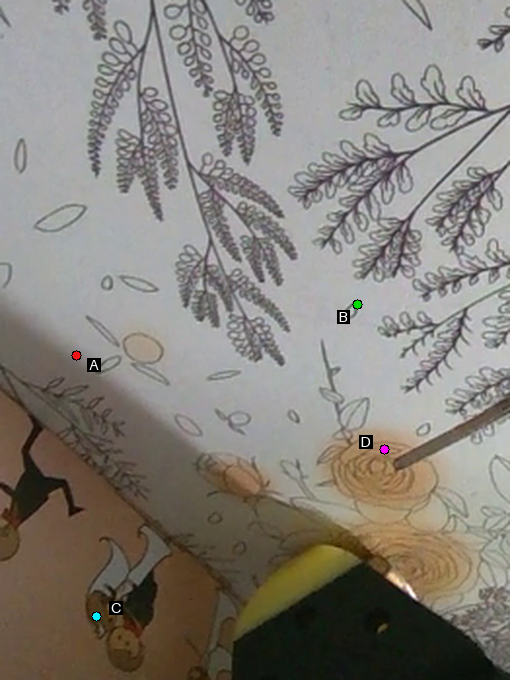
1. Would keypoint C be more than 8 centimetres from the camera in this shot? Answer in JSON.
{"result": true}
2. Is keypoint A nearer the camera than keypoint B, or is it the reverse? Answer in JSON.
{"result": "keypoint B"}
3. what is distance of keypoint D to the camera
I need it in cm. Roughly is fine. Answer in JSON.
{"result_cm": 18}
